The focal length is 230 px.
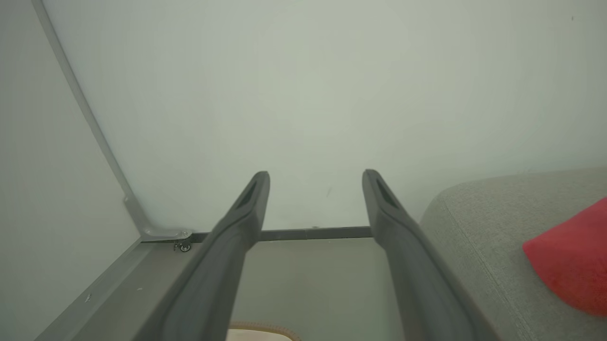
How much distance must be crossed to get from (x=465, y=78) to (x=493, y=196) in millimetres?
350

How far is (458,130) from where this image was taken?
0.62 metres

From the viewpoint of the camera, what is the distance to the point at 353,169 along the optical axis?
0.73 metres

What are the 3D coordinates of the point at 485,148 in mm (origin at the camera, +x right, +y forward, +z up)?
(495, 638, 108)

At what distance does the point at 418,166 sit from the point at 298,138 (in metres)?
0.37

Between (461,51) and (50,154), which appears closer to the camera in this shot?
(461,51)

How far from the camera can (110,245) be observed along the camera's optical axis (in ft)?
2.67

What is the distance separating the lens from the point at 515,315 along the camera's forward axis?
0.770 ft

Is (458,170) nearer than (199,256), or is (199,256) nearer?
(199,256)

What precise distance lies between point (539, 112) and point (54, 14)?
138.1 centimetres

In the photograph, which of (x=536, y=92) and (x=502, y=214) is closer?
(x=502, y=214)

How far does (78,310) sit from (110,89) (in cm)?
70.9

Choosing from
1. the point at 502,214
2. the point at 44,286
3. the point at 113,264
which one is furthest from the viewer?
the point at 113,264

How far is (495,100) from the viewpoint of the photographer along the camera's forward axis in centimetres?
57.2

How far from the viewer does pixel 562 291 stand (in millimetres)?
212

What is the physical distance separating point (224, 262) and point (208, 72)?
729mm

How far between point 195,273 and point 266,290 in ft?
2.41

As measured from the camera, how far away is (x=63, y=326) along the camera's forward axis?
652 mm

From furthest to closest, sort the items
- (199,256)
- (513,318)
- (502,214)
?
1. (502,214)
2. (513,318)
3. (199,256)

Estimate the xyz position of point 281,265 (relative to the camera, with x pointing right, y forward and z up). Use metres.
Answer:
(-0.080, 0.812, -0.269)

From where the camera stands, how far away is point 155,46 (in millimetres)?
648

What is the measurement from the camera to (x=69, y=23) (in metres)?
0.65

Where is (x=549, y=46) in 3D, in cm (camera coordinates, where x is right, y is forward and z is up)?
(54.6, 49.5, 31.8)
